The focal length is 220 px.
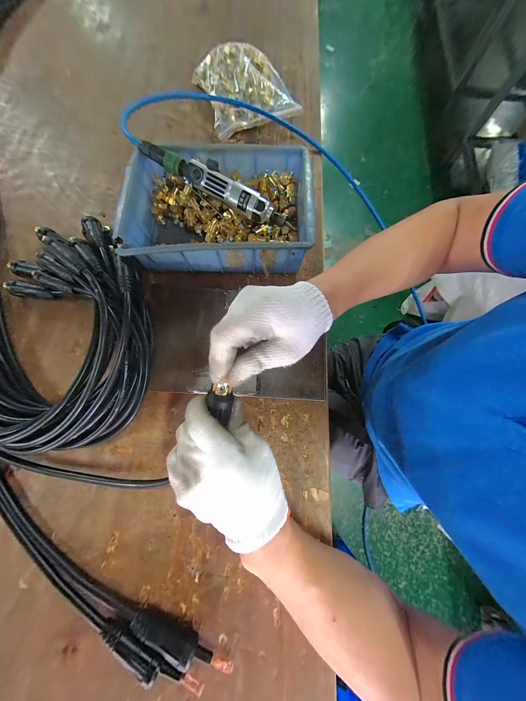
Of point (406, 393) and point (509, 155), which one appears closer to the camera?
point (406, 393)

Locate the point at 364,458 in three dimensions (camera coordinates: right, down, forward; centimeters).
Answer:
(19.8, 20.9, 43.0)

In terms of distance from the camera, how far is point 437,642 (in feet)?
0.750

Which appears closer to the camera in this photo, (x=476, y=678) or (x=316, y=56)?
(x=476, y=678)

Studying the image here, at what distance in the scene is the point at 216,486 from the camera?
0.631ft

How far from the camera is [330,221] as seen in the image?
126.2 centimetres

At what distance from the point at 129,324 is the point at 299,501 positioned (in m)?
0.346

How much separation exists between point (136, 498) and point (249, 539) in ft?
0.653

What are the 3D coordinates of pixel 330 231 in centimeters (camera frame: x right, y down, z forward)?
(39.5, -70.0, 130.2)

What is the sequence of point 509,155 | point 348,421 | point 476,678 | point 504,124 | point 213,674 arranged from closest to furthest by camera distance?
point 476,678, point 213,674, point 348,421, point 509,155, point 504,124

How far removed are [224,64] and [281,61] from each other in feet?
0.650

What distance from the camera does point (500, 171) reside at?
4.257 feet

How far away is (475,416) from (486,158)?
2.049 metres

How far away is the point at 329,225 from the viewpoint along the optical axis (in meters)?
1.281

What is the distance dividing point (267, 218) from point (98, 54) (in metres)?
0.733

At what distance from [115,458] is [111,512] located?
0.068 meters

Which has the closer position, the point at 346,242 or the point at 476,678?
the point at 476,678

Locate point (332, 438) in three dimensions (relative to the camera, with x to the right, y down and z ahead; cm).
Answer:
(13.0, 16.5, 41.6)

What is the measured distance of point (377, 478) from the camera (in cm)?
42.7

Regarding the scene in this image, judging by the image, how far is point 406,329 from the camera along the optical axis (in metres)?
0.509

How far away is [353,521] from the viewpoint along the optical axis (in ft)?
3.188

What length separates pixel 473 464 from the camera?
0.717ft

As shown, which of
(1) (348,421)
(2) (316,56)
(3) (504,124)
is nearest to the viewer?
(1) (348,421)
